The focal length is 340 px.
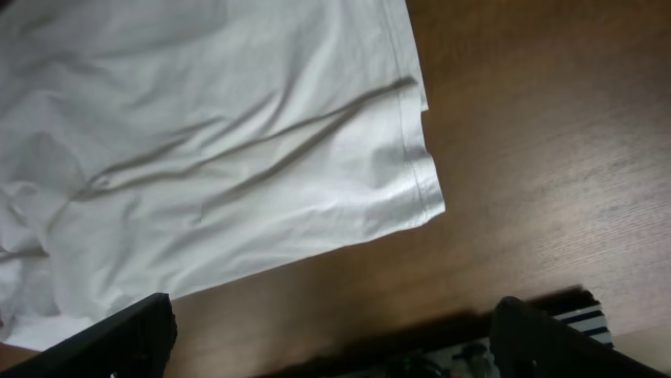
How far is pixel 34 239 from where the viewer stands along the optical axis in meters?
0.44

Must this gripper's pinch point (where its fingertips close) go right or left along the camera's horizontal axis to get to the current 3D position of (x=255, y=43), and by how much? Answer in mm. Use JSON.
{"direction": "left", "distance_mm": 75}

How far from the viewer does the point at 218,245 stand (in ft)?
1.32

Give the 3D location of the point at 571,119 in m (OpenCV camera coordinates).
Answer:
(0.216, -0.062, 0.304)

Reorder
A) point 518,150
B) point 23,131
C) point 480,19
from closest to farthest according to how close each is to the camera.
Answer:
point 480,19, point 518,150, point 23,131

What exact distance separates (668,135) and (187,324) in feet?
1.82

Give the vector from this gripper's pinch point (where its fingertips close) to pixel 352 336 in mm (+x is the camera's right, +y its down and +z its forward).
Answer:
(25, 144, 313)

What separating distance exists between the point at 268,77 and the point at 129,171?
20.1 centimetres

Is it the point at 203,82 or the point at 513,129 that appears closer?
the point at 513,129

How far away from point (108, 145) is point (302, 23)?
0.26 meters

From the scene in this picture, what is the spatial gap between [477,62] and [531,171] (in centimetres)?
11.5

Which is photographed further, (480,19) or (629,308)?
(629,308)

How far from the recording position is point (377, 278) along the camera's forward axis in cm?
38.0

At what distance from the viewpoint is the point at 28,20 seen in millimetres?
361

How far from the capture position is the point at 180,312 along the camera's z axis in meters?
0.44

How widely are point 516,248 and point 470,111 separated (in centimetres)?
14.8

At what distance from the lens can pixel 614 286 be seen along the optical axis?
13.37 inches

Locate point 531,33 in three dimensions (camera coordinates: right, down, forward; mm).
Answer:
(171, -133, 290)

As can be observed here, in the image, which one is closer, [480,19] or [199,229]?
[480,19]

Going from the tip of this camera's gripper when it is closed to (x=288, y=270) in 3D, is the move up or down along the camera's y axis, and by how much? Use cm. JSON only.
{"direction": "down", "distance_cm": 6.1}

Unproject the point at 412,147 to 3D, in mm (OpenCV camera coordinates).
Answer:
(78, -39, 334)

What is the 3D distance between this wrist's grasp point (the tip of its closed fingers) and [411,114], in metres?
0.26

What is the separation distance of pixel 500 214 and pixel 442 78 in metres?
0.15

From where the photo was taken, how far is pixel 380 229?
362mm

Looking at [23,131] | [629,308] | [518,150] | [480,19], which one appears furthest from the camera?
[23,131]

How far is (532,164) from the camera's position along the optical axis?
32.0 centimetres

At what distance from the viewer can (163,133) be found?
14.61 inches
